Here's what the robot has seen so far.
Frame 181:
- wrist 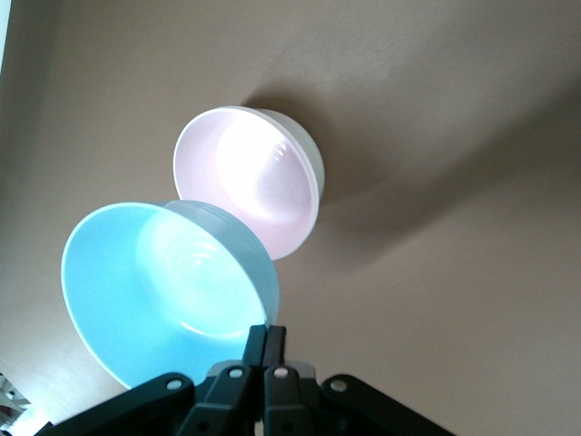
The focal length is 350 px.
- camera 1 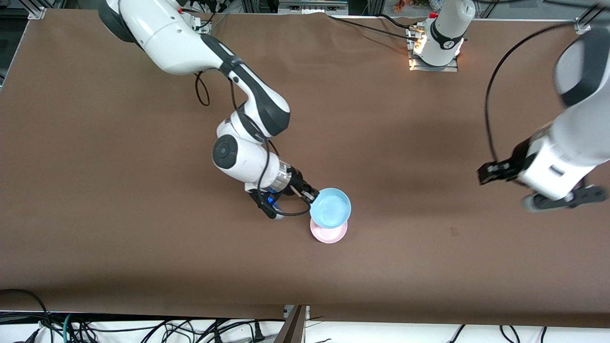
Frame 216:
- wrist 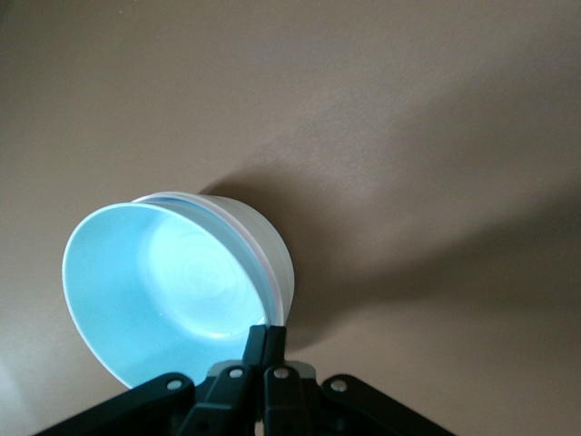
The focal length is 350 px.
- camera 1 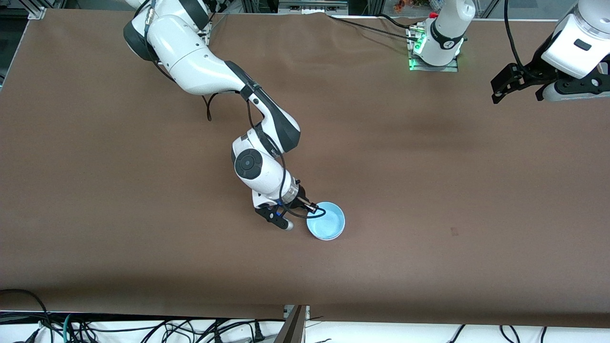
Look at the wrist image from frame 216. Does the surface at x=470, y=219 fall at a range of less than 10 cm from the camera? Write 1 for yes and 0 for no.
0
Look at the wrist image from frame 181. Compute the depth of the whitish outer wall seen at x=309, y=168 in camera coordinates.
It's 23.8 cm away.
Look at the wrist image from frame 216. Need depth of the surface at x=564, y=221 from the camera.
The surface at x=564, y=221 sits about 16.1 cm away.
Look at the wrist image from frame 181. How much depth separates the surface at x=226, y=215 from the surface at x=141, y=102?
The gap is 16.1 cm.
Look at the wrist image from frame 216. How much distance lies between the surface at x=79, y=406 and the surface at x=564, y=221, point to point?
My estimate is 42.2 cm.
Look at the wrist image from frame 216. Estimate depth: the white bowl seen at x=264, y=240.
About 18.7 cm.
